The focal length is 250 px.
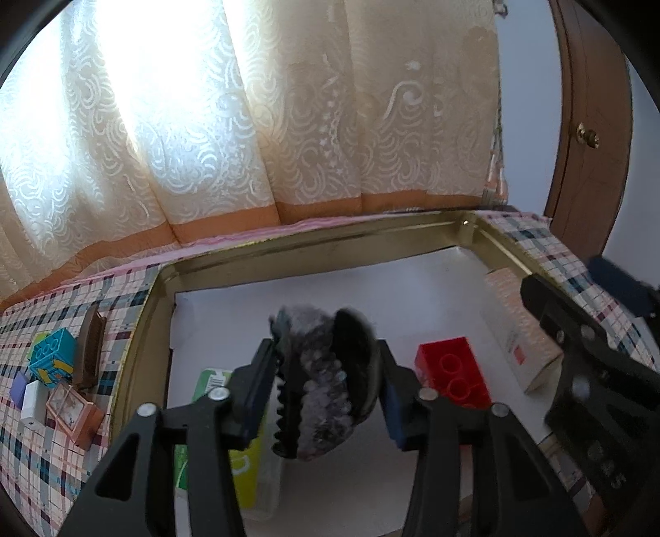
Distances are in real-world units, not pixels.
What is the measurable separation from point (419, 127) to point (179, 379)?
34.0 cm

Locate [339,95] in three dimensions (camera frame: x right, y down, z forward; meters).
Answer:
(0.017, -0.194, 0.208)

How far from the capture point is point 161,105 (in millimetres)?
169

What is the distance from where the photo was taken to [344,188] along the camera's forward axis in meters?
0.288

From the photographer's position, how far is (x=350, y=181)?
28.3 centimetres

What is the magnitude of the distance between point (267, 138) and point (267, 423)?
0.859 ft

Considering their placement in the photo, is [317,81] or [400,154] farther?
[400,154]

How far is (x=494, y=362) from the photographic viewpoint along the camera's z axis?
137 mm

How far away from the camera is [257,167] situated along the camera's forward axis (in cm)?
25.0

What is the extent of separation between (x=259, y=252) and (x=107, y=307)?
212 millimetres

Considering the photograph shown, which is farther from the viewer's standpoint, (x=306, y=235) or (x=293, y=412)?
(x=306, y=235)

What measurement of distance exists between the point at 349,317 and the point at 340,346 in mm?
14

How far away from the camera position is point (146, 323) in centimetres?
13.7

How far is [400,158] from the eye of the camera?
0.268m

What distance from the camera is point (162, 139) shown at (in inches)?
7.75

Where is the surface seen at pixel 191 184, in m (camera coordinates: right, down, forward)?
(-0.148, -0.111, 0.242)

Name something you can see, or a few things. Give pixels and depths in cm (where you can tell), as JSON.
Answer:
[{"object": "gold-rimmed tray", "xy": [330, 244], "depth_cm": 20.8}, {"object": "brown comb", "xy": [90, 343]}, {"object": "blue block", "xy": [51, 355]}, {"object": "green-yellow pack", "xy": [247, 466], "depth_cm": 8.5}, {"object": "curtain", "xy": [288, 123], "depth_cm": 22.7}, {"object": "red brick", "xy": [451, 371], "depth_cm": 11.9}]
